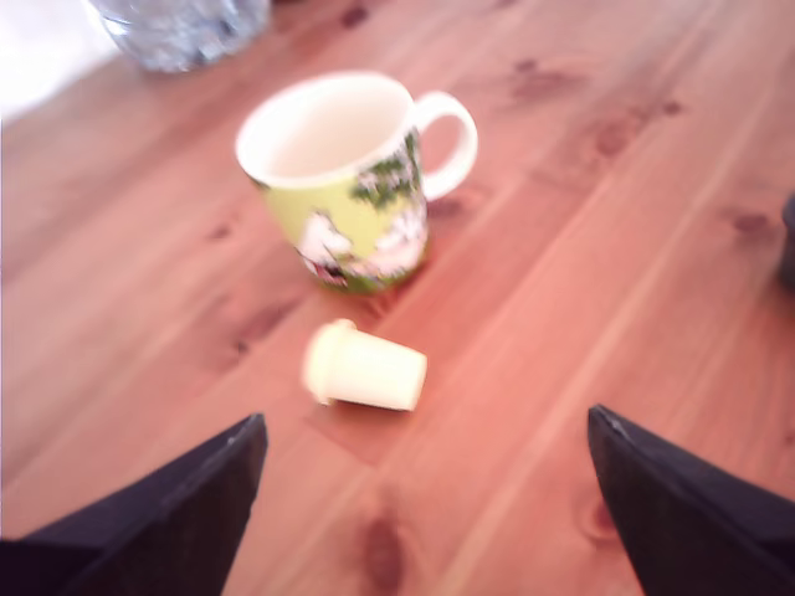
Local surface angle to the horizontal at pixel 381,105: 67°
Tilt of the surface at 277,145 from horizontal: 81°
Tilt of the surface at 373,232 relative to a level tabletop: 85°
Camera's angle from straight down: 42°
